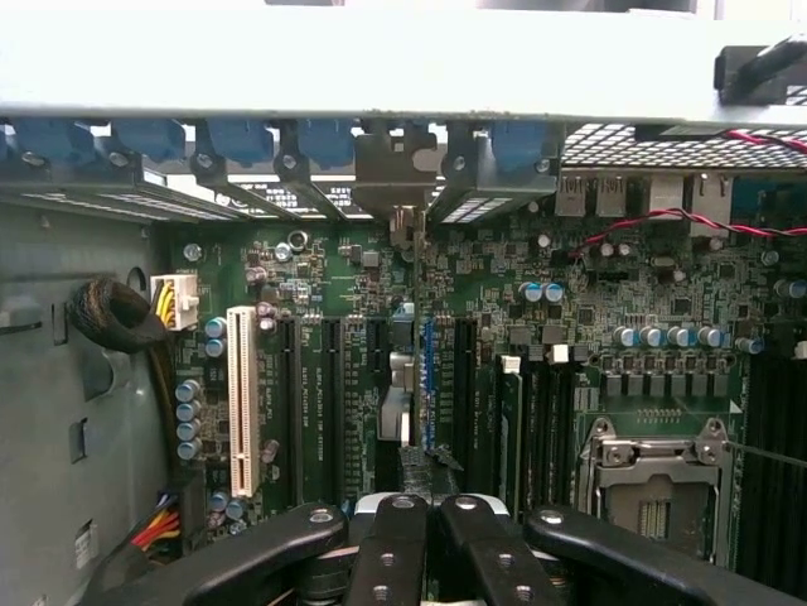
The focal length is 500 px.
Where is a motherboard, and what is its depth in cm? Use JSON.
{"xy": [564, 369], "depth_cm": 22.8}
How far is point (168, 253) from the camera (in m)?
0.23
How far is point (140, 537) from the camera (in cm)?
19.3
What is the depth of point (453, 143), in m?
0.12
